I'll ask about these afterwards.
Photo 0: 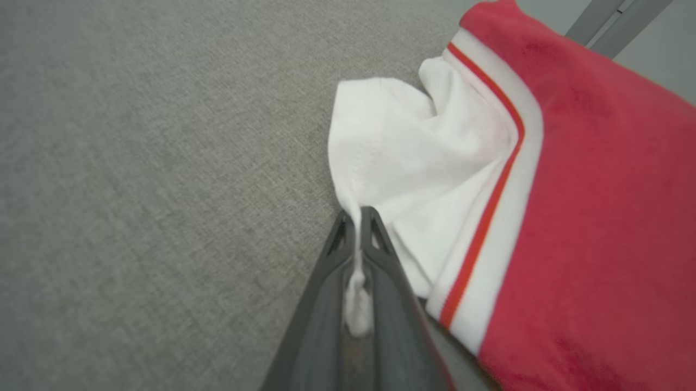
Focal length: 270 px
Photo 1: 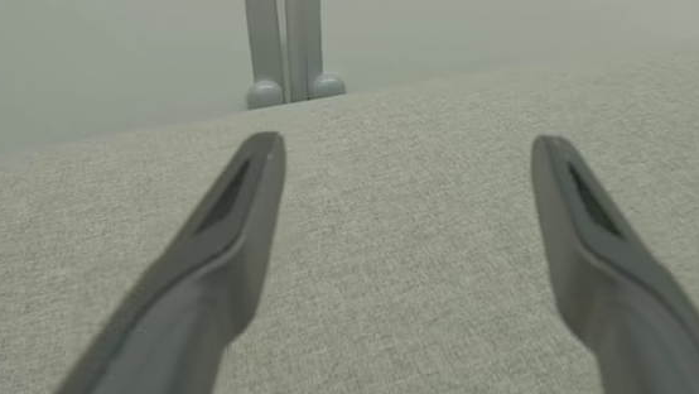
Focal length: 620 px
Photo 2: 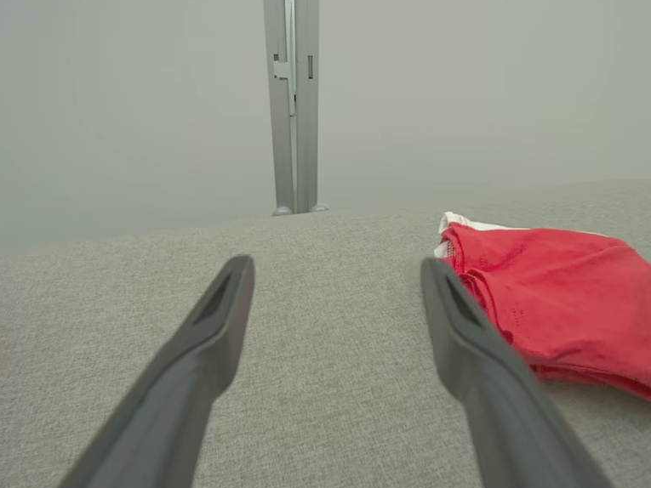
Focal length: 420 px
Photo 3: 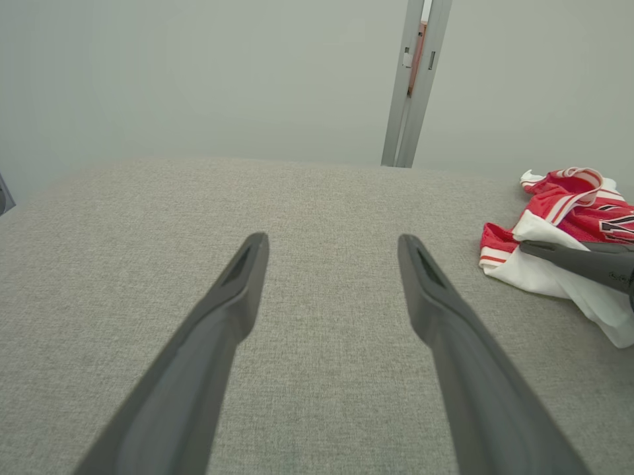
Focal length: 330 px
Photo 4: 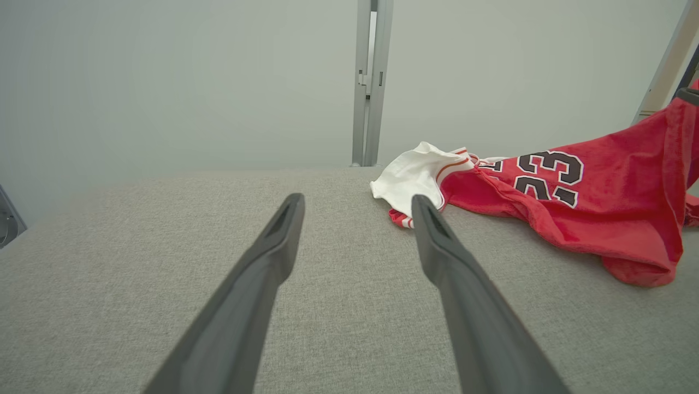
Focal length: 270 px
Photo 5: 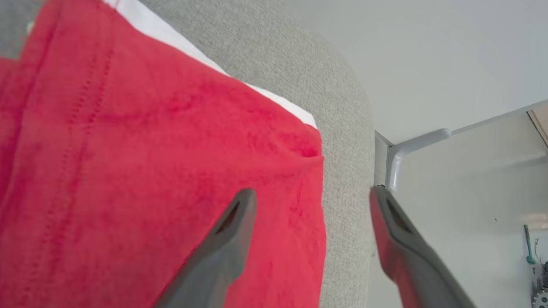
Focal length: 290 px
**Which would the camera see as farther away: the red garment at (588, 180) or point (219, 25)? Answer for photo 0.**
Point (219, 25).

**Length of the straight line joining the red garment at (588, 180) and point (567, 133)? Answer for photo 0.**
20 millimetres.

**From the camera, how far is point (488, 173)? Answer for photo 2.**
857 millimetres.

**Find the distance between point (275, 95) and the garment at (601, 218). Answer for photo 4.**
675 millimetres.

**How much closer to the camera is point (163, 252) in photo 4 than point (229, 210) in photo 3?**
62 millimetres.

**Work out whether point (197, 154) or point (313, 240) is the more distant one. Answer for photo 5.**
Point (313, 240).

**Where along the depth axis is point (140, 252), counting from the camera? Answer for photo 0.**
83 millimetres.

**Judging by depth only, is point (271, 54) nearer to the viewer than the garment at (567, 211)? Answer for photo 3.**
Nope.

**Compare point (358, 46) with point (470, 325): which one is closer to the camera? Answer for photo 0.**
Point (470, 325).

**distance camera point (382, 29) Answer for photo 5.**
532 millimetres.

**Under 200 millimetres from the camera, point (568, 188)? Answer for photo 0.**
Yep.

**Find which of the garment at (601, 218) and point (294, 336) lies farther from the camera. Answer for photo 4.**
The garment at (601, 218).

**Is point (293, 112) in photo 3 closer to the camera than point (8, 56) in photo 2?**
Nope.

